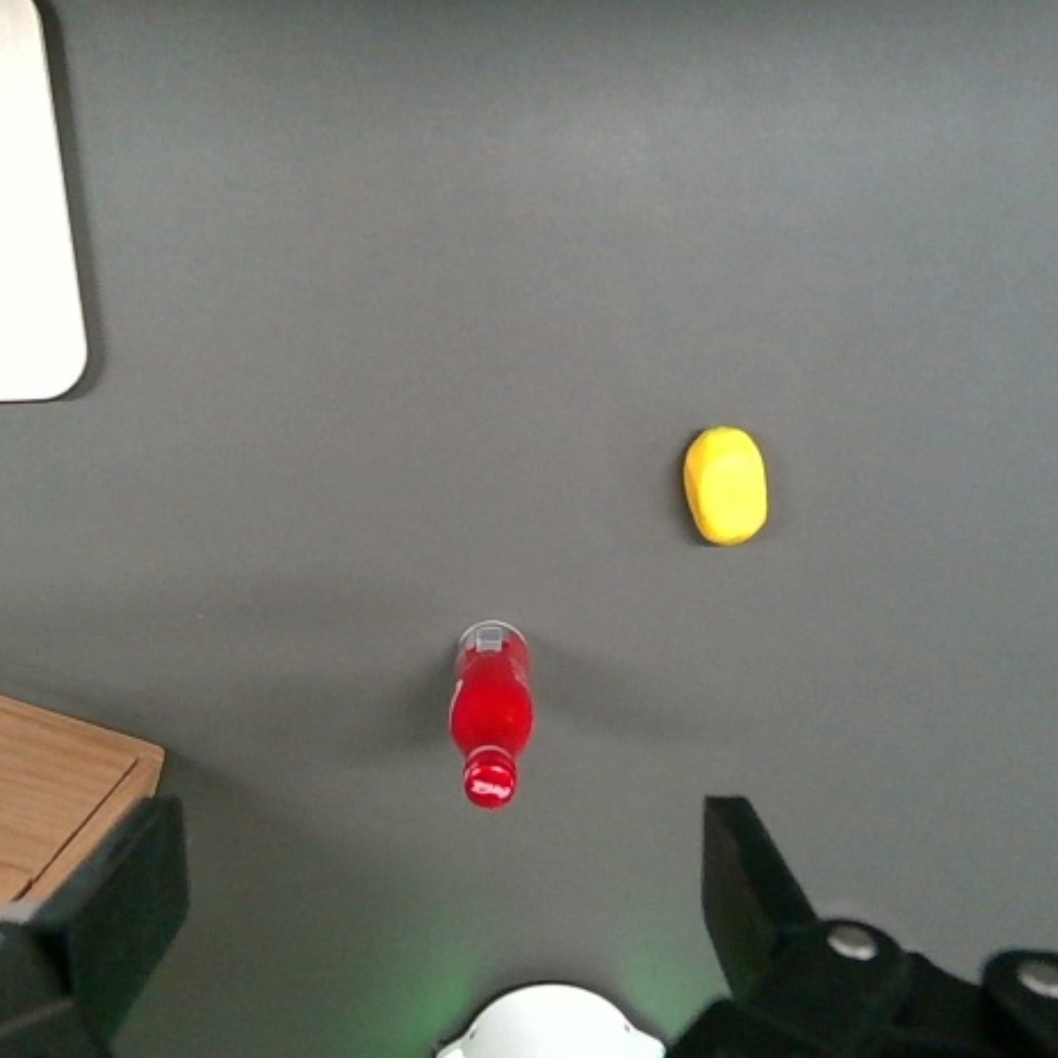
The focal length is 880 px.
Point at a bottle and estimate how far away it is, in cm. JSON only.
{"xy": [491, 714], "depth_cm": 50.5}
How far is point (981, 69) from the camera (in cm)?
56.3
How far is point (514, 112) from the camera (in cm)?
56.7
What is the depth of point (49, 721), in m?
0.641
